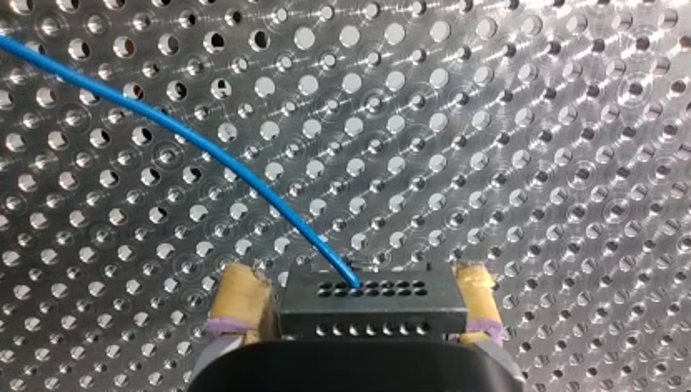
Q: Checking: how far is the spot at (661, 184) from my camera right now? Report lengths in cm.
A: I'd estimate 26.1 cm.
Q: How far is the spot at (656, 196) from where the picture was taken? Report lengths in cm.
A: Somewhere near 26.4 cm.
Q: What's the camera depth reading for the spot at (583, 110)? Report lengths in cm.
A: Close to 24.9 cm.
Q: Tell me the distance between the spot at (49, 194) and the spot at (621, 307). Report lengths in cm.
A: roughly 31.5 cm
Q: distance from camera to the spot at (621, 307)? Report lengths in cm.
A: The camera is 28.6 cm from the spot at (621, 307).
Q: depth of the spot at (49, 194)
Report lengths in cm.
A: 25.2 cm, roughly.
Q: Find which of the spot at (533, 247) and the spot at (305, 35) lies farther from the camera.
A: I'd go with the spot at (533, 247).
